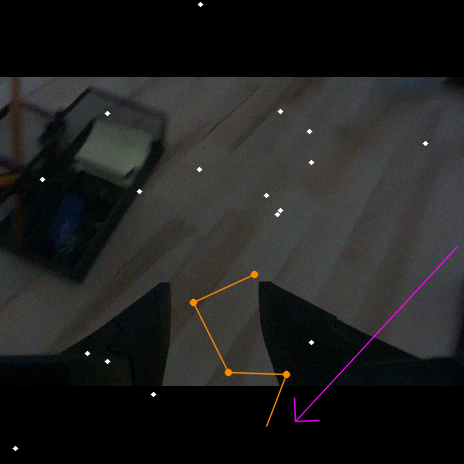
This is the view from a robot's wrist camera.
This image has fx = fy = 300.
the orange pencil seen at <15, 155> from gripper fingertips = 23.4 centimeters
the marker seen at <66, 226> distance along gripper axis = 17.2 centimeters
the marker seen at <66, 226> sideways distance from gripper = 12.8 centimeters to the left
